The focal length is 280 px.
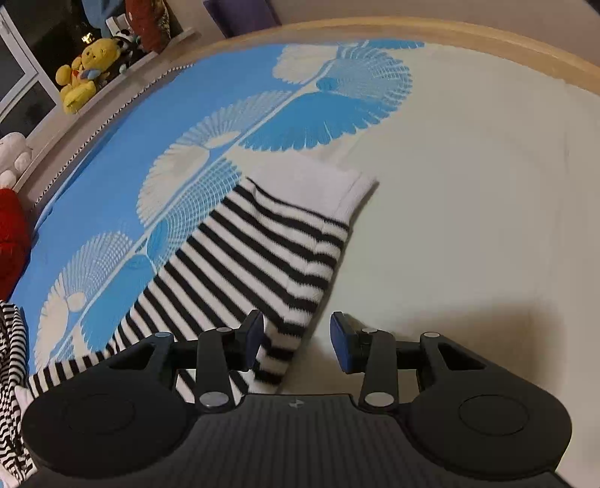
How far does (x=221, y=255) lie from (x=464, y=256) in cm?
18.5

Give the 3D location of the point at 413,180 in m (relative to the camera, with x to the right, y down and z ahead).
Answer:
(0.092, -0.055, 0.203)

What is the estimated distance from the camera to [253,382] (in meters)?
0.158

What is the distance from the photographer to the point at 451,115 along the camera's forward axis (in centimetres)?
22.5

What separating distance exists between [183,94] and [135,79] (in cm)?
58.3

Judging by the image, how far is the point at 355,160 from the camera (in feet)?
0.779

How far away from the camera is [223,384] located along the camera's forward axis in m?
0.063

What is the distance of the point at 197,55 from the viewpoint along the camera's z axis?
2.547ft

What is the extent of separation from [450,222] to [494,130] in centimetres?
12.5

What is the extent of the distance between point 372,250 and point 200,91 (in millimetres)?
557

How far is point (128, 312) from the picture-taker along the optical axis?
0.747 ft

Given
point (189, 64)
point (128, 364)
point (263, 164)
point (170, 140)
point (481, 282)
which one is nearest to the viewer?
point (128, 364)

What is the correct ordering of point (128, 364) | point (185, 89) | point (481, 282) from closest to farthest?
point (128, 364) < point (481, 282) < point (185, 89)

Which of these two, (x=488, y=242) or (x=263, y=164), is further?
(x=263, y=164)

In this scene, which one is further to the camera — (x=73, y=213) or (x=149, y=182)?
(x=73, y=213)

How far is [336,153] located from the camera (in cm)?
25.1

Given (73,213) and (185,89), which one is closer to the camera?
(73,213)

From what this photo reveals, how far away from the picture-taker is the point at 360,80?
31.1 centimetres

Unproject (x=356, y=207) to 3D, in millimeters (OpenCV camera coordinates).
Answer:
(45, -33, 209)

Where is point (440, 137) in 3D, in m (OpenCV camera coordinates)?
(0.130, -0.103, 0.217)

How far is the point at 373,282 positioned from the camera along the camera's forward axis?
0.568 feet

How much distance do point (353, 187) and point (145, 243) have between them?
231mm

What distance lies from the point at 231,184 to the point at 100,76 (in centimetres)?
113.5
